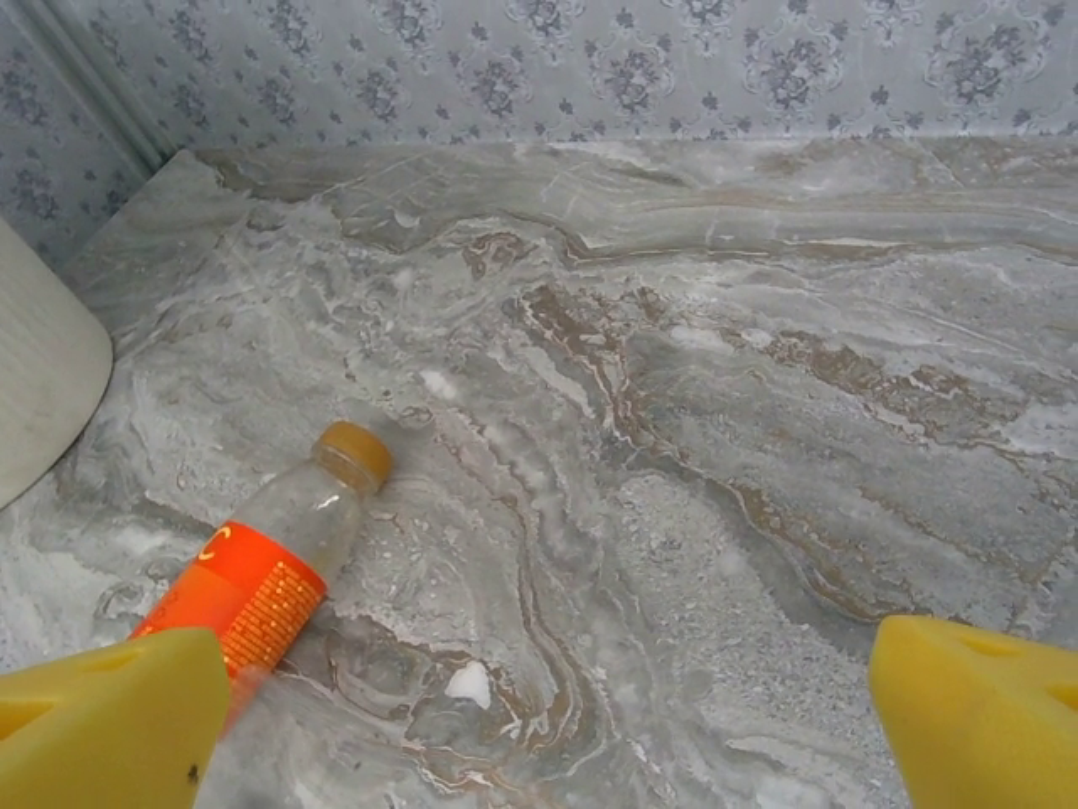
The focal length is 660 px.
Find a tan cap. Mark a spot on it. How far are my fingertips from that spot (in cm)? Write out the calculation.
Where the fingertips would meet: pixel (548, 654), depth ≈ 9.3 cm
Tan cap: pixel (342, 437), depth ≈ 33.6 cm
Ahead = object depth − fingertip depth = 33.6 − 9.3 = 24.3 cm
Right of the fingertips ≈ -10.2 cm
Down from the fingertips ≈ -1.9 cm
Total distance = √(ahead² + right² + down²) = √(24.3² + (-10.2)² + (-1.9)²) = 26.4 cm
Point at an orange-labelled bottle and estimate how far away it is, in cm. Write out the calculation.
Position in the image: (253, 585)
Edges: (227, 521), (321, 598)
Span in the image = √((321 − 227)² + (598 − 521)²) = 122 px
Actual span ≈ 5.5 cm
Distance = focal length × actual span / span in the image = 660 × 5.5 / 122 = 29.8 cm
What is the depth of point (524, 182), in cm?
51.0
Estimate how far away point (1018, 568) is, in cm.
26.5
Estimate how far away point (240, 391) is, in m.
0.437
